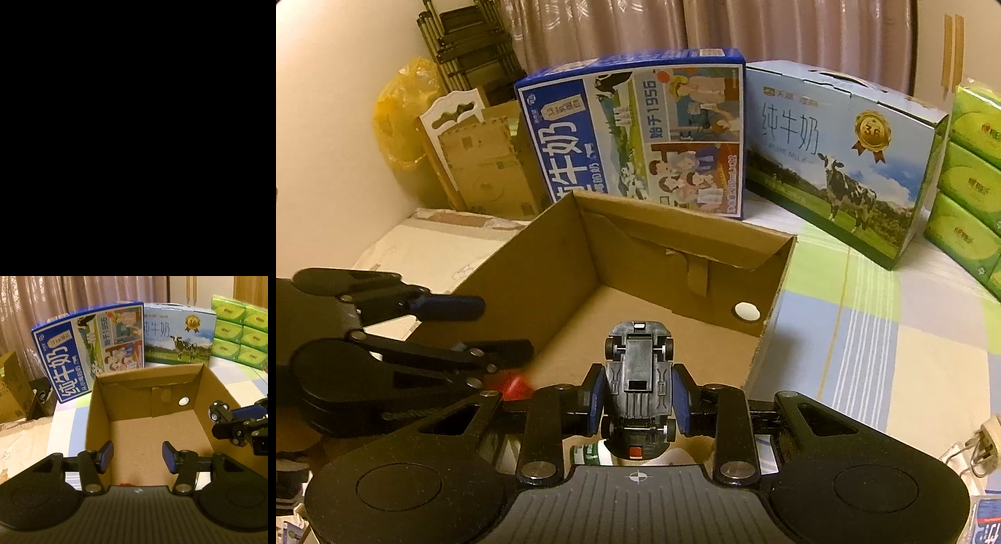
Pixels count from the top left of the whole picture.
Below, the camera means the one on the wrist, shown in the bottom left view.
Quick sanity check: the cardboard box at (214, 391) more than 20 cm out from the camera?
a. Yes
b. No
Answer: a
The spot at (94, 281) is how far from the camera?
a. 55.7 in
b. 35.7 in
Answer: b
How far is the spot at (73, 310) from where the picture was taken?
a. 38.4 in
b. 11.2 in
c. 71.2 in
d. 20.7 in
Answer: a
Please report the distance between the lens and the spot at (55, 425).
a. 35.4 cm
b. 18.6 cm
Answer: a
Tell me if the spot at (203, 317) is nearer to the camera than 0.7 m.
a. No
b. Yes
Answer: b
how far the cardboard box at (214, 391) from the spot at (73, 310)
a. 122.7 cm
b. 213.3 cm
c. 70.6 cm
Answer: a
